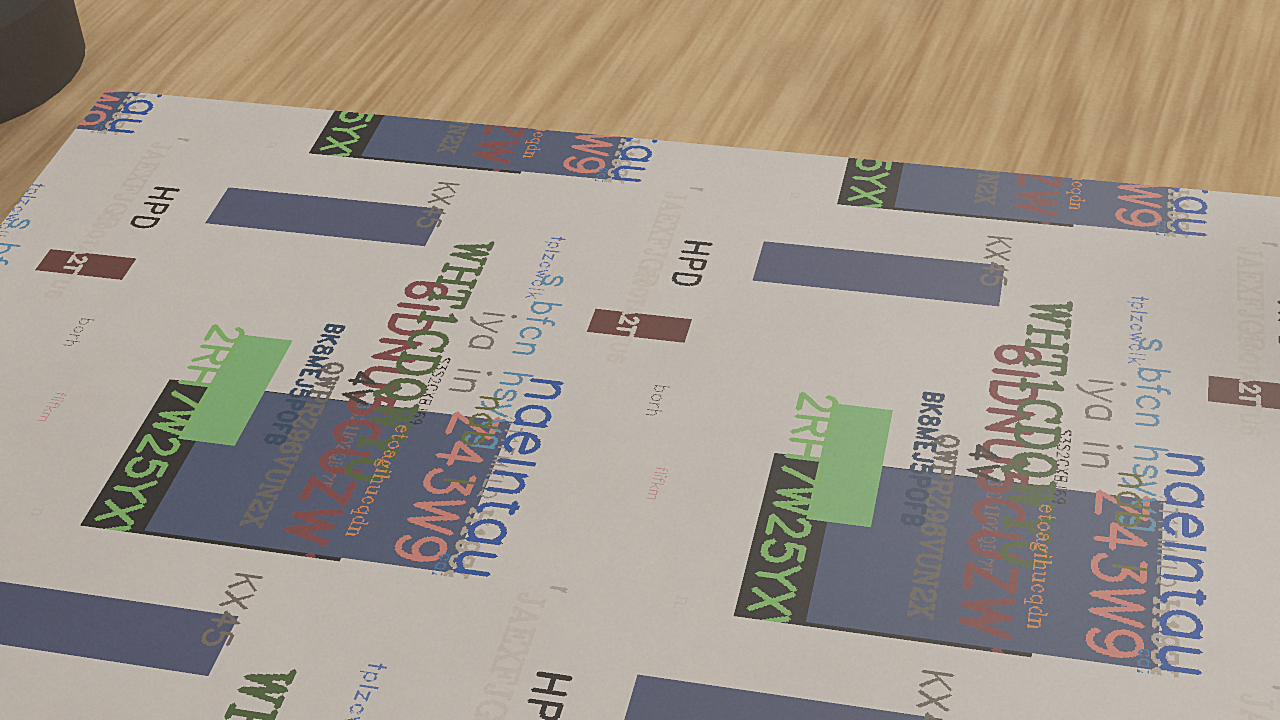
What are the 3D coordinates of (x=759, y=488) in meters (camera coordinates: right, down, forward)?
(0.017, 0.018, 0.280)

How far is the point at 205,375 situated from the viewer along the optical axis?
30.4 cm

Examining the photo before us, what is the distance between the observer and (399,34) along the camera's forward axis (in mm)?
399

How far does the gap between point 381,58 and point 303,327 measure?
0.097 metres

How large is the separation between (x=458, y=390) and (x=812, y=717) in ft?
0.268

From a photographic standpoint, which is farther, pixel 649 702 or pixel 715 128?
pixel 715 128

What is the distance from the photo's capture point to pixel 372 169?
0.345m

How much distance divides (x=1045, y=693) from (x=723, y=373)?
0.075 m

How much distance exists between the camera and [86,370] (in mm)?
306

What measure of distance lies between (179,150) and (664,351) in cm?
10.5

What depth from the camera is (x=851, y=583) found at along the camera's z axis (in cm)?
26.5

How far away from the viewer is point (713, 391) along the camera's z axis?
296 mm

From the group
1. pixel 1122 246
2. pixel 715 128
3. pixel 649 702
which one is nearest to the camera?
pixel 649 702

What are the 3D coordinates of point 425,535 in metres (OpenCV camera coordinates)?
(-0.030, 0.025, 0.275)

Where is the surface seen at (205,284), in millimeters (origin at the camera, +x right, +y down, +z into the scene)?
(-71, -12, 321)

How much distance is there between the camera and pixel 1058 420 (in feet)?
0.945

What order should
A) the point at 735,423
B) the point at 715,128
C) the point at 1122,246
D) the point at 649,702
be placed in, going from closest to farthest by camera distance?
the point at 649,702 < the point at 735,423 < the point at 1122,246 < the point at 715,128

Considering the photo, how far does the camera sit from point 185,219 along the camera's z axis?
33.6 centimetres

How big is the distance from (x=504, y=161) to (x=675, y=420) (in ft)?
0.246

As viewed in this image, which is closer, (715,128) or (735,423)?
(735,423)

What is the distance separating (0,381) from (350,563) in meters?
0.072

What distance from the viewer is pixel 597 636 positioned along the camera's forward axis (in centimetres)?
26.0
